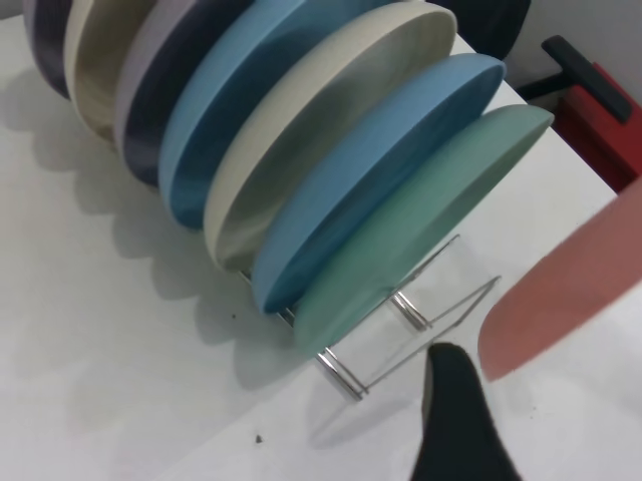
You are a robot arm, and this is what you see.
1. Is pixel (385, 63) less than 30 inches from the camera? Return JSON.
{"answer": true}
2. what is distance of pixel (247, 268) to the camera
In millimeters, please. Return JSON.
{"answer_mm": 396}
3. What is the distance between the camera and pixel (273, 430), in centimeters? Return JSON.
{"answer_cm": 37.6}
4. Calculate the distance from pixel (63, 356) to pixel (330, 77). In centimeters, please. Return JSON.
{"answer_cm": 21.2}
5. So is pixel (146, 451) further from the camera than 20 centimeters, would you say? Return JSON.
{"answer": true}
